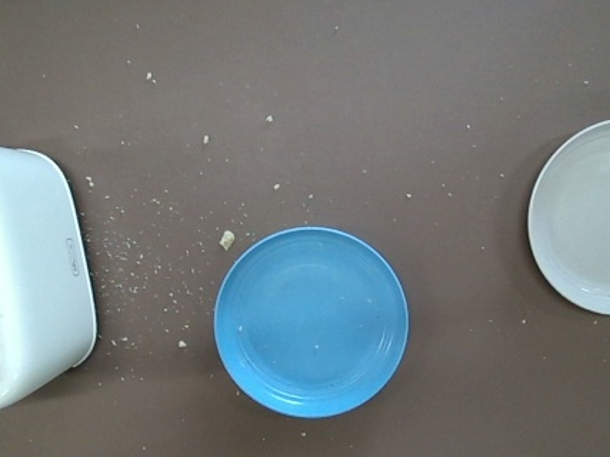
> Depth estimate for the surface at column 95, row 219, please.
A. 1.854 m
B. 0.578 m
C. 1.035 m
B.
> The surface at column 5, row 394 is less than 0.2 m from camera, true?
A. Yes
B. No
B.
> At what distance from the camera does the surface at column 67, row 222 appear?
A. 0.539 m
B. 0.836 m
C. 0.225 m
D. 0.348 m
A.
